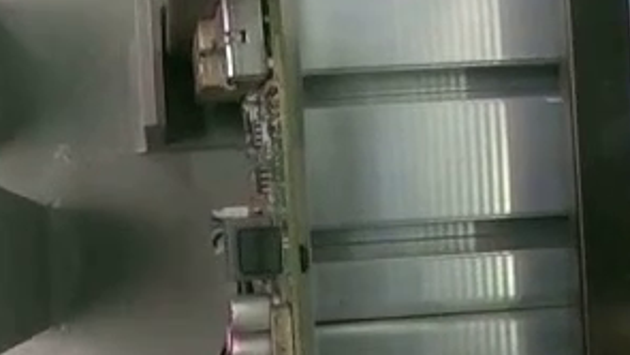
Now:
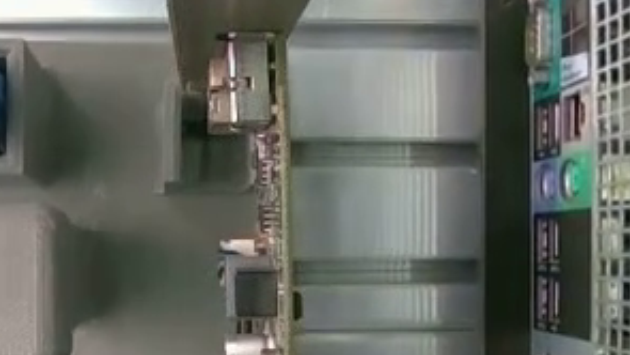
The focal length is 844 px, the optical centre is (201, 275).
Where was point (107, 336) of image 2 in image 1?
[85, 346]
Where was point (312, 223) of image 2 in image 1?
[338, 179]
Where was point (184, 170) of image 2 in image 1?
[173, 116]
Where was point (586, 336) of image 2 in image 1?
out of view
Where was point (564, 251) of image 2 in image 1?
out of view
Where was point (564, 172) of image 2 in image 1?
out of view
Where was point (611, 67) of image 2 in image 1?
out of view
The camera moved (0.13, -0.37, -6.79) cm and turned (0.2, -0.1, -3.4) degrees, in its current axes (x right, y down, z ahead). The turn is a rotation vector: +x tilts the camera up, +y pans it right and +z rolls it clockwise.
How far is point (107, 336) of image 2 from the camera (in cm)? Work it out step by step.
Same point in image 1: (85, 346)
Lens distortion: small
With the camera's turn undone = (85, 346) rotated by (-0.2, 0.1, 3.4) degrees = (82, 342)
Shift in x = 82 - 107 = -25 px
Pixels from centre = 82 - 201 = -119 px
Depth = (focal length * move right - pixels from centre * move ahead) / shift = (844 * 0.13 - (-119) * (-6.79)) / (-25) = (109.72 - 808.01) / (-25) = -698.29 / (-25) = 27.9 cm
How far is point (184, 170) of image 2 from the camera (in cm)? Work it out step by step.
Same point in image 1: (173, 116)
Lens distortion: small
With the camera's turn undone = (173, 116) rotated by (-0.2, 0.1, 3.4) degrees = (184, 118)
Shift in y = 118 - 170 = -52 px
Pixels from centre = 118 - 275 = -157 px
Depth = (focal length * move down - pixels from centre * move ahead) / shift = (844 * (-0.37) - (-157) * (-6.79)) / (-52) = (-312.28 - 1066.03) / (-52) = -1378.31 / (-52) = 26.5 cm
